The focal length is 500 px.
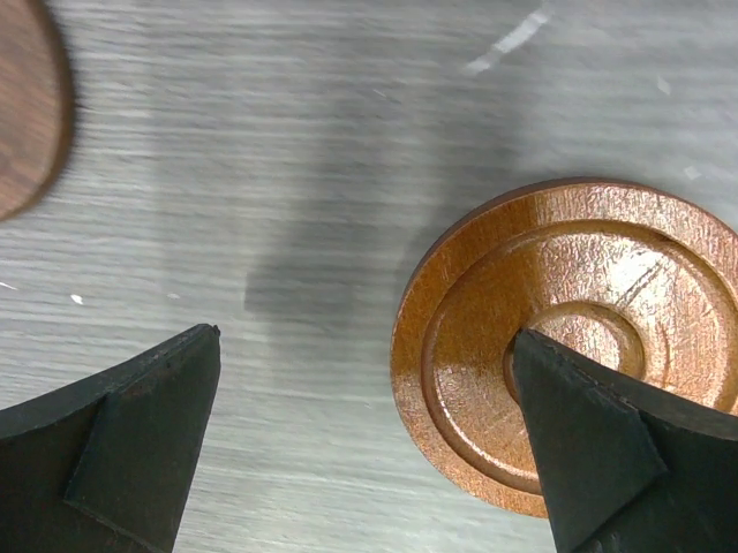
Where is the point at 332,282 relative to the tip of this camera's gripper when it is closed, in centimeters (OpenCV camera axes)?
(-1.0, -1.7, 0.8)

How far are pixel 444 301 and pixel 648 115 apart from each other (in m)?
0.07

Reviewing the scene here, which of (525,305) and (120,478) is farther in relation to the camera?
(525,305)

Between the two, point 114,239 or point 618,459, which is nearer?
point 618,459

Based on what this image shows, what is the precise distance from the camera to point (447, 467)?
6.37 inches

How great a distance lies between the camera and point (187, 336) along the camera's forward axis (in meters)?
0.14

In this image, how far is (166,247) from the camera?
0.16m

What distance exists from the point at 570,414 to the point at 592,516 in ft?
0.07

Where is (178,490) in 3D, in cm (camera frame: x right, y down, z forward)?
(-4.6, 5.2, 11.9)

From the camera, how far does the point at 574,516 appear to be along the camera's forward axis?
105mm

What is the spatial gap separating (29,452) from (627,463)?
9.2 cm

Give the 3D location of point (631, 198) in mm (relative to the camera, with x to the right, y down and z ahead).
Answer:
(68, -20, 129)

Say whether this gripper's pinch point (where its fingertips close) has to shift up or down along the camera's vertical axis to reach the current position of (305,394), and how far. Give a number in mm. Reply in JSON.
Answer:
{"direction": "down", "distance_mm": 22}

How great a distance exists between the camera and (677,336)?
0.14 metres

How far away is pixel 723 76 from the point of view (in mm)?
125

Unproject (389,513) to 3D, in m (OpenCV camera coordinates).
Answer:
(0.007, 0.088, 0.183)

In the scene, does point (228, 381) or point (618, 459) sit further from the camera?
point (228, 381)

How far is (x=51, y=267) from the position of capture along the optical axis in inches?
6.69

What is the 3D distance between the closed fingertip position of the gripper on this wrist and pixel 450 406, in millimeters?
36

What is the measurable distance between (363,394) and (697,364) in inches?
3.97

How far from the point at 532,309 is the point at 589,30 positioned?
7.5 centimetres

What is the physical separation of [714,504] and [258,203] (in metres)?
0.13

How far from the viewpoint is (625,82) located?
129mm

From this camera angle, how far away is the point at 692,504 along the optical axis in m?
0.07

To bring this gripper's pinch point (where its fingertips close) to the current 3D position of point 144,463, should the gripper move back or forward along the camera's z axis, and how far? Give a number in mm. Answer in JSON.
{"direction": "back", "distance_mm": 47}

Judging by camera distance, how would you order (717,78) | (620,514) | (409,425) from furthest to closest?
(409,425)
(717,78)
(620,514)

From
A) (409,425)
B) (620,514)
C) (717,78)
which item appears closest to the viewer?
(620,514)
